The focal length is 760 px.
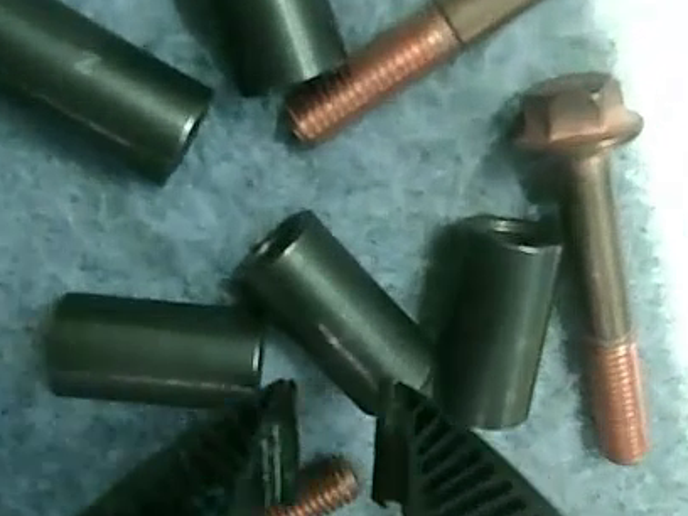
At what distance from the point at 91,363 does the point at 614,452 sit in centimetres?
9.8

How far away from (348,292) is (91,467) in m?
0.064

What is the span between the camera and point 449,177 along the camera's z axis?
5.23 inches

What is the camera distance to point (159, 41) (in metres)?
0.123

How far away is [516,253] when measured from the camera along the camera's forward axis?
4.87 inches

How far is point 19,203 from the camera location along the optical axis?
0.424ft

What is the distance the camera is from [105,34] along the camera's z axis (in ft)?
0.371

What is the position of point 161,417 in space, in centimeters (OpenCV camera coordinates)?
(-3.4, 3.0, 14.3)

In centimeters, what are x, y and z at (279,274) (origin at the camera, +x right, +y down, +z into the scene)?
(-1.0, 0.3, 12.3)

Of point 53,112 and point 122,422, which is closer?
point 53,112

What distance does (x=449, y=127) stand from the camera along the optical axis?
130 millimetres

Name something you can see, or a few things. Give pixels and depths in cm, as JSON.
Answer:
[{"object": "tilted sleeve", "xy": [333, 306], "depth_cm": 12.3}]

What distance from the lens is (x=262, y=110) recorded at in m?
0.128

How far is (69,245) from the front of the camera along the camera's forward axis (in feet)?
0.434

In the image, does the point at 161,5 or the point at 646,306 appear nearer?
the point at 161,5

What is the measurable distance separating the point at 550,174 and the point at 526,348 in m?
0.031

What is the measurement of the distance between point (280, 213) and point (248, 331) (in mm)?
21
